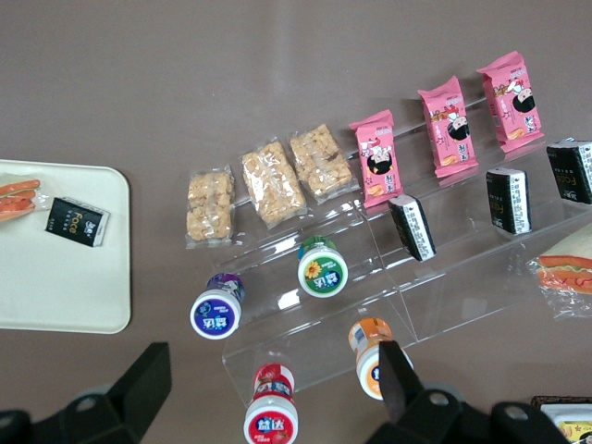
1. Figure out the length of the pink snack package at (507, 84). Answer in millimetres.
120
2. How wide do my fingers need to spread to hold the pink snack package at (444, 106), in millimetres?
51
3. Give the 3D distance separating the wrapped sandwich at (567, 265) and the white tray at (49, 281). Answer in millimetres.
709
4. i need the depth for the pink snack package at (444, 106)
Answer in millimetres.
463
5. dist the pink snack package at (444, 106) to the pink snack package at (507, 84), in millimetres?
87
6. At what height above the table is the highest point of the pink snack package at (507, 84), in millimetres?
67
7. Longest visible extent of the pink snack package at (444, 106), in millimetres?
117
